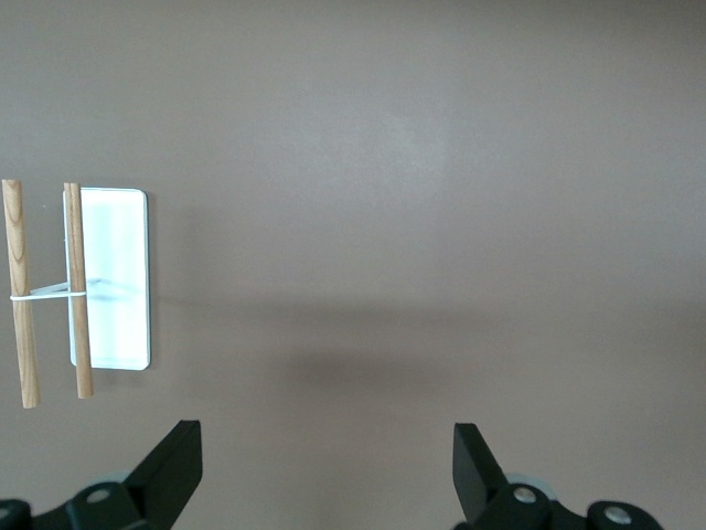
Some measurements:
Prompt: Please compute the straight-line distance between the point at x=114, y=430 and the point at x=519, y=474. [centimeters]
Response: 56.5 cm

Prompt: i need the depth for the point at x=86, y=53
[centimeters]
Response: 52.8 cm

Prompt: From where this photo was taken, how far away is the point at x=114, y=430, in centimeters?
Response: 59.5 cm

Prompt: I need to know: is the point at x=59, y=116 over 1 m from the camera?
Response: No

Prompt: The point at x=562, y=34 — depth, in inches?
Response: 19.9 in

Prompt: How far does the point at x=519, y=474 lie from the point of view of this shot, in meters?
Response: 0.580 m

